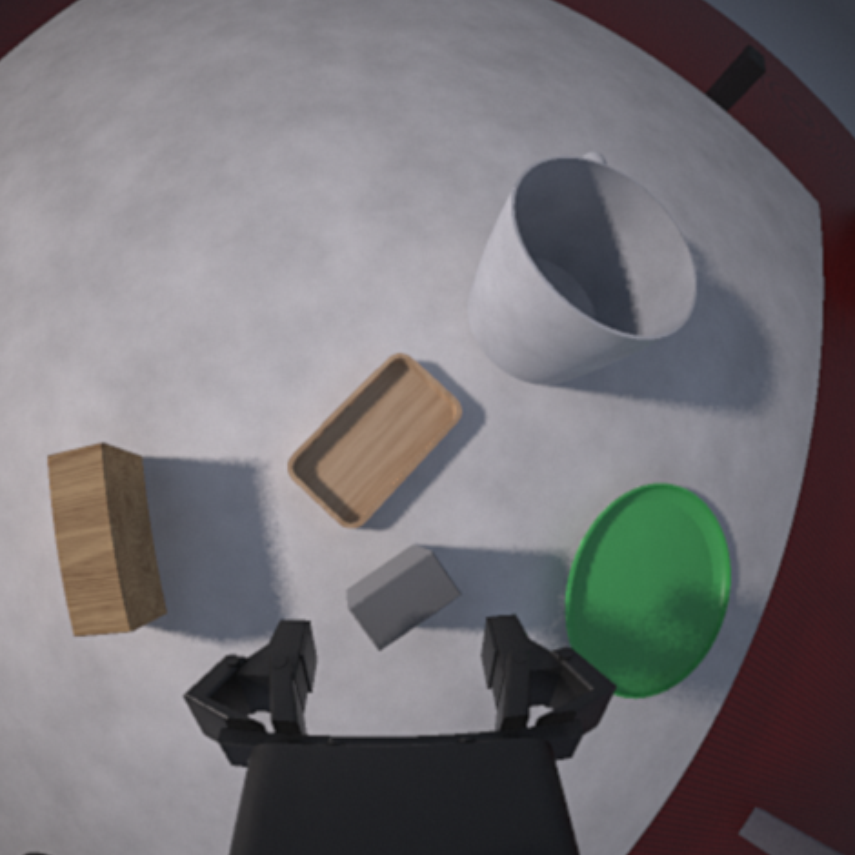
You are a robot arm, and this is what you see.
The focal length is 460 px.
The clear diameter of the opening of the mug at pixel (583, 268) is 97 millimeters.
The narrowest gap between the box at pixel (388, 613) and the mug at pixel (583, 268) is 107 millimeters.
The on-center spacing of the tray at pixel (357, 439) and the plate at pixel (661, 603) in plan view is 196 millimeters.
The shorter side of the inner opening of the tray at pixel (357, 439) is 45 millimeters.
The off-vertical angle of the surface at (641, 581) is 90°.
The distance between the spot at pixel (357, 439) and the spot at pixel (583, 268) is 177 millimeters.
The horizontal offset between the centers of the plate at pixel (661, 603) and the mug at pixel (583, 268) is 187 millimeters.
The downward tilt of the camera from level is 74°.
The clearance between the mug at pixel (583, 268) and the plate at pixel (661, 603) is 73 millimeters.
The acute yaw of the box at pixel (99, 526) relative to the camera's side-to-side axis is 79°.
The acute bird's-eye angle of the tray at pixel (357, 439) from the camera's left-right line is 48°.
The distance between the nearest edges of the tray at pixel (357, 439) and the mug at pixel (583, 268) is 35 millimeters.
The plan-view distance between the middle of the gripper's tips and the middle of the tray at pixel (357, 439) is 84 millimeters.
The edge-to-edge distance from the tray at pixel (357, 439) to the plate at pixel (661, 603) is 97 millimeters.
